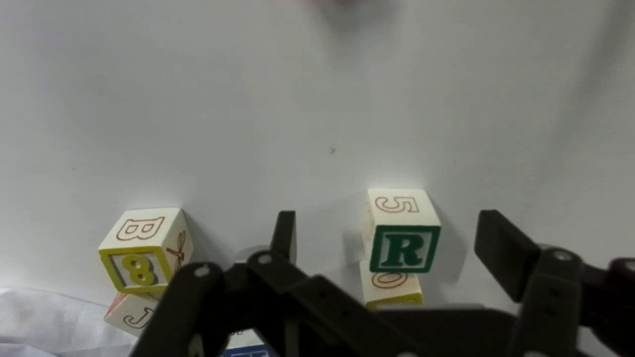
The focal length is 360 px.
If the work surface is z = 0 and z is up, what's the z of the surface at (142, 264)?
approx. 3.0 cm
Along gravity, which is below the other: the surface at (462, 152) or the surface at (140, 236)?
the surface at (462, 152)
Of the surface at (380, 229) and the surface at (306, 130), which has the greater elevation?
the surface at (380, 229)
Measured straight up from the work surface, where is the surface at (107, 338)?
approx. 1.9 cm
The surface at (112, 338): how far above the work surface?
approx. 1.8 cm
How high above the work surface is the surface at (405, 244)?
approx. 3.0 cm
